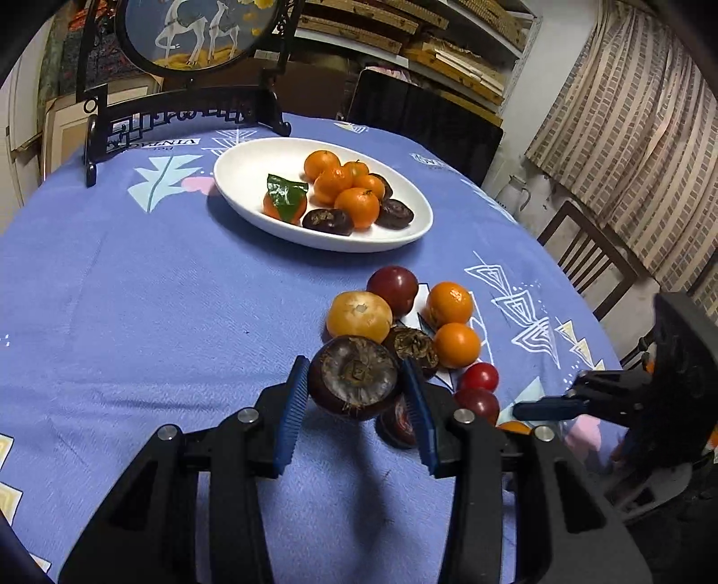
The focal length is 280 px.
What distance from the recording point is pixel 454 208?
1.426 ft

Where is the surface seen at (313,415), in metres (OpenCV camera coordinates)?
(-0.024, 0.069, 0.148)

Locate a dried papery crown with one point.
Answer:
(355, 375)

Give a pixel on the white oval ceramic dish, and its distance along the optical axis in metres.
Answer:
(242, 180), 0.274 metres

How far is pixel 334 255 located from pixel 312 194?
10.4 cm

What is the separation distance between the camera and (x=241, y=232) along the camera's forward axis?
23.4 centimetres

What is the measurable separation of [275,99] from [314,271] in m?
0.437

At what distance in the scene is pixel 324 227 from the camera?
0.759 feet

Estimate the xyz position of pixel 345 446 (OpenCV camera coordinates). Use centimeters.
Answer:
(-0.6, 8.5, 14.1)

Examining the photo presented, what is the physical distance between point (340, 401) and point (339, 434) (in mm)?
54

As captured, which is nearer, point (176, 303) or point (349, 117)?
point (176, 303)

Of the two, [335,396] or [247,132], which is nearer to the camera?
[335,396]

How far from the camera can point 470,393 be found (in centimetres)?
15.6

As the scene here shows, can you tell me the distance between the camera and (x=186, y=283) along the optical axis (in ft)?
0.589

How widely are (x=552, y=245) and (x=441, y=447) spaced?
5.380 ft

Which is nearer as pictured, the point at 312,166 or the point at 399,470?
the point at 399,470

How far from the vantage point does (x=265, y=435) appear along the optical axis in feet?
0.233

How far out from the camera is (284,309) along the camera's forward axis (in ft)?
0.639

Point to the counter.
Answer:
(135,292)

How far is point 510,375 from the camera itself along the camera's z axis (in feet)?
0.713
